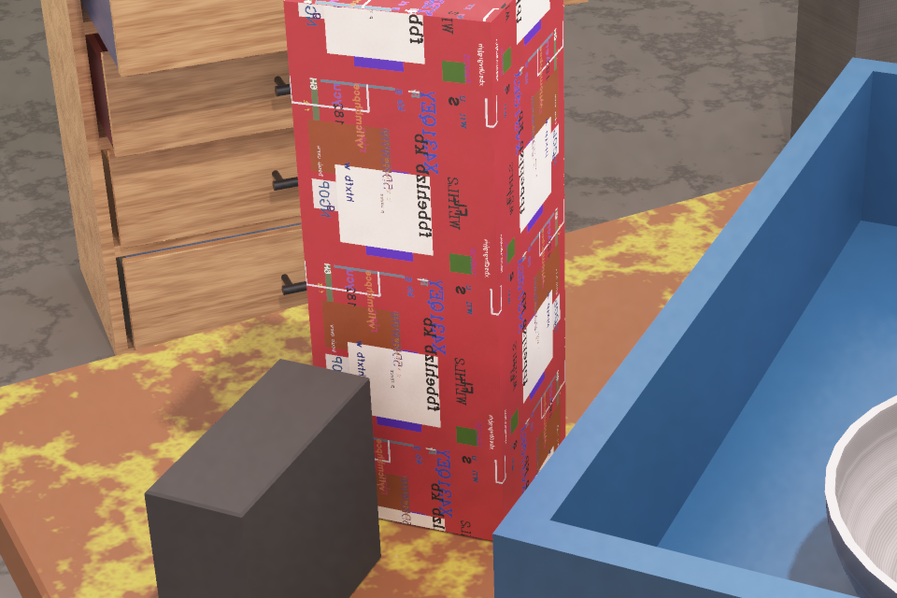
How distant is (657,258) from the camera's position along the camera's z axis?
2.688 ft

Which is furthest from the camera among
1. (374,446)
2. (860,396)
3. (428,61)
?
(860,396)

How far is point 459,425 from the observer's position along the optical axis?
0.62 metres

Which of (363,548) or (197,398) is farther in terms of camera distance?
(197,398)

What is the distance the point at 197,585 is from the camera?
0.56 metres

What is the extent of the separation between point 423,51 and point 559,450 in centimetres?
12.6

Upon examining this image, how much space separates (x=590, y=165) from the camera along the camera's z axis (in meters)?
2.52

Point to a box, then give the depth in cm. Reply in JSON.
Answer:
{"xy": [273, 494], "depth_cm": 55.2}

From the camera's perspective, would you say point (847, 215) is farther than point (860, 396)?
Yes

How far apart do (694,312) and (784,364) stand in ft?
0.39

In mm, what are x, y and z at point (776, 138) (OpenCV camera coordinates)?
(453, -221, 2572)

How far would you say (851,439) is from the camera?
1.960ft

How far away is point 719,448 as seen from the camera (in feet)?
2.24

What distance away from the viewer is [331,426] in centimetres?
58.1

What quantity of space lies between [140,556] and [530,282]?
0.16 m

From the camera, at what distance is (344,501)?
60.0 centimetres

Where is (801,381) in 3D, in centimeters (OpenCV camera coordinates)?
(13.6, 3.2, 72.1)

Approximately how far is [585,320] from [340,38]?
0.787ft
